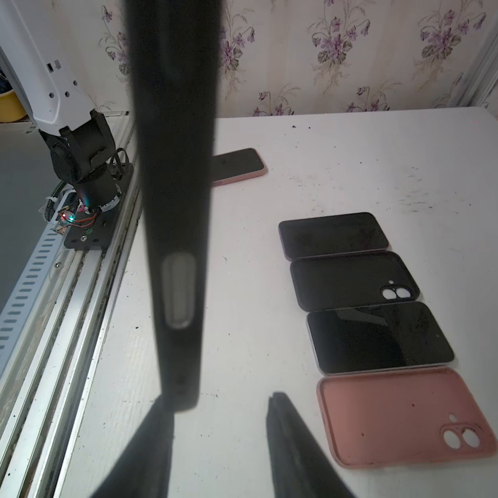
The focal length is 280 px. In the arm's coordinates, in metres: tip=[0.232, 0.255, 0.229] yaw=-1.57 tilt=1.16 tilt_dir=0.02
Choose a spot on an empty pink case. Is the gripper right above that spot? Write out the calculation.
Empty pink case: at (406, 422)
Going straight down, the gripper lands at: (229, 462)
Error right in the image ≈ 0.176 m
Error up in the image ≈ 0.027 m
Image right, in the arm's axes = (cos(yaw), sin(yaw)) = (cos(-1.57), sin(-1.57)) = (0.001, -1.000)
Image up, in the arm's axes = (-sin(yaw), cos(yaw)) = (1.000, 0.001)
Move = error right × image right + error up × image up = 0.176 × (0.001, -1.000) + 0.027 × (1.000, 0.001) = (0.027, -0.176) m
Goal = tip + move = (0.232, 0.255) + (0.027, -0.176) = (0.259, 0.079) m
Length of the move = √(0.027² + (-0.176)²) = 0.178 m
Lined up (within 0.02 m)? 0.178 ≥ 0.02, so no
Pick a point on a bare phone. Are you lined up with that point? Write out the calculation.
Bare phone: at (331, 234)
Going straight down, the gripper lands at: (229, 462)
Error right in the image ≈ 0.161 m
Error up in the image ≈ 0.255 m
Image right, in the arm's axes = (cos(yaw), sin(yaw)) = (cos(-1.57), sin(-1.57)) = (0.001, -1.000)
Image up, in the arm's axes = (-sin(yaw), cos(yaw)) = (1.000, 0.001)
Move = error right × image right + error up × image up = 0.161 × (0.001, -1.000) + 0.255 × (1.000, 0.001) = (0.255, -0.161) m
Goal = tip + move = (0.232, 0.255) + (0.255, -0.161) = (0.487, 0.094) m
Length of the move = √(0.255² + (-0.161)²) = 0.302 m
Lined up (within 0.02 m)? 0.302 ≥ 0.02, so no
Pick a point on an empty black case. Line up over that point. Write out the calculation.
Empty black case: at (353, 285)
Going straight down, the gripper lands at: (229, 462)
Error right in the image ≈ 0.168 m
Error up in the image ≈ 0.173 m
Image right, in the arm's axes = (cos(yaw), sin(yaw)) = (cos(-1.57), sin(-1.57)) = (0.001, -1.000)
Image up, in the arm's axes = (-sin(yaw), cos(yaw)) = (1.000, 0.001)
Move = error right × image right + error up × image up = 0.168 × (0.001, -1.000) + 0.173 × (1.000, 0.001) = (0.173, -0.168) m
Goal = tip + move = (0.232, 0.255) + (0.173, -0.168) = (0.405, 0.087) m
Length of the move = √(0.173² + (-0.168)²) = 0.241 m
Lined up before the move (within 0.02 m)? 0.241 ≥ 0.02, so no
